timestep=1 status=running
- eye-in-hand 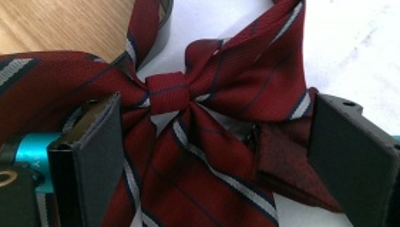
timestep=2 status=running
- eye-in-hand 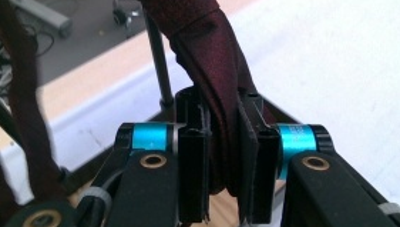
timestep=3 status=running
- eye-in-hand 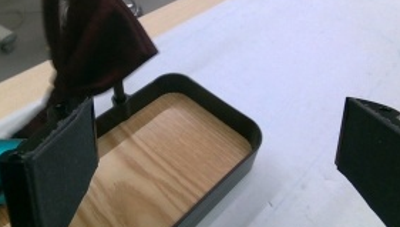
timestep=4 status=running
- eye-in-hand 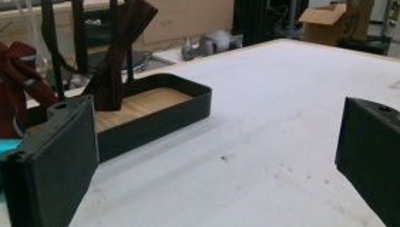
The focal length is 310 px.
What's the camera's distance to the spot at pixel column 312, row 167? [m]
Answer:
0.280 m.
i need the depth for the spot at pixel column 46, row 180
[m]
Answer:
0.066 m.
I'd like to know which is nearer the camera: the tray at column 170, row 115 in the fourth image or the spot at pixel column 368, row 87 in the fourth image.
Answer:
The tray at column 170, row 115 in the fourth image.
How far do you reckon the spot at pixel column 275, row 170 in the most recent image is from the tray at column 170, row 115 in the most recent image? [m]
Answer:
0.116 m.
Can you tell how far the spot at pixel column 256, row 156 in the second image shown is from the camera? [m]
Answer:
0.081 m.
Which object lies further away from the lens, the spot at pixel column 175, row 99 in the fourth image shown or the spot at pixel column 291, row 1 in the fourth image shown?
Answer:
The spot at pixel column 291, row 1 in the fourth image shown.
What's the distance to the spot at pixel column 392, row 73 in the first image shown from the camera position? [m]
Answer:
0.164 m.
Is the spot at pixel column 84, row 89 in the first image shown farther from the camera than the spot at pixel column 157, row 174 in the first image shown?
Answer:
No.
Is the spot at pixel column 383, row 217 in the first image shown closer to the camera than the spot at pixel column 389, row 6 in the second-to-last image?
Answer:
Yes.
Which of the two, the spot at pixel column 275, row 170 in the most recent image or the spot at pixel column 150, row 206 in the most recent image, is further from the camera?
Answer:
The spot at pixel column 275, row 170 in the most recent image.
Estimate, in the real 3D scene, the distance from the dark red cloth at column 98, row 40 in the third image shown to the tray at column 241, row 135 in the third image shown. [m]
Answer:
0.158 m.
